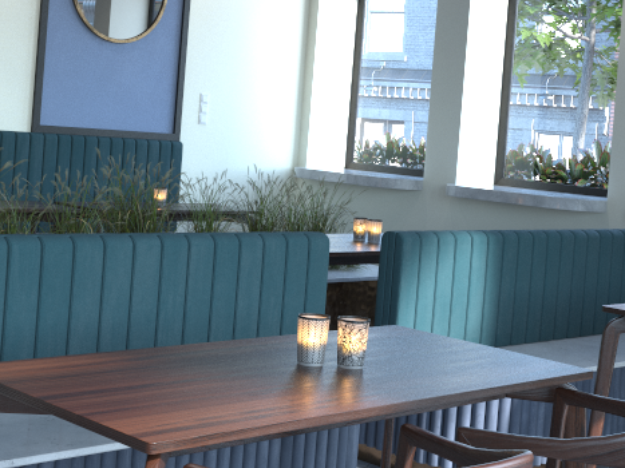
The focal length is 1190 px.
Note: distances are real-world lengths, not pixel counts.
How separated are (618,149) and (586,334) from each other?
8.52 feet

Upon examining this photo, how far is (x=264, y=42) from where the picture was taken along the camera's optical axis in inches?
381

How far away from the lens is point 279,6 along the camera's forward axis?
9736 mm

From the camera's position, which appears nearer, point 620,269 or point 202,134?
point 620,269

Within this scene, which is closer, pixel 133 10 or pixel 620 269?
pixel 620 269

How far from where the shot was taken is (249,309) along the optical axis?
411 centimetres

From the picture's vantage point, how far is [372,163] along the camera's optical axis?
10.2m

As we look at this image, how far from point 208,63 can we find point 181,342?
563 centimetres

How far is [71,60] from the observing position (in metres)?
8.42

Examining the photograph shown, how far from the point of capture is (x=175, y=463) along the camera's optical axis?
3.44m

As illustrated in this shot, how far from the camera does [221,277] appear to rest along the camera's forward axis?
400cm

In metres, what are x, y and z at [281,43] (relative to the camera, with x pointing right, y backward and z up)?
(-0.26, -9.81, 1.59)

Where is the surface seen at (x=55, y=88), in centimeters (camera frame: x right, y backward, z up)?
(-182, -835, 103)

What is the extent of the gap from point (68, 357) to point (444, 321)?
2.36m

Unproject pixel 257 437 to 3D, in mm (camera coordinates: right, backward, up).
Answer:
(-115, -2526, -425)

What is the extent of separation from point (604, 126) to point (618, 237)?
296cm

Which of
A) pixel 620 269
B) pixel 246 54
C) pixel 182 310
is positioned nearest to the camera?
pixel 182 310

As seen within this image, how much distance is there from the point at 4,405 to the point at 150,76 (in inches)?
256

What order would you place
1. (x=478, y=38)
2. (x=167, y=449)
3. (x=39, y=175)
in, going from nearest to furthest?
(x=167, y=449) < (x=39, y=175) < (x=478, y=38)

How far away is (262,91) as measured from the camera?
973 centimetres

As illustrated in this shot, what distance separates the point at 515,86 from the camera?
908 centimetres

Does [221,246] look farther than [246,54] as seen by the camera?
No

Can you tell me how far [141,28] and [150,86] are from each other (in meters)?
0.44
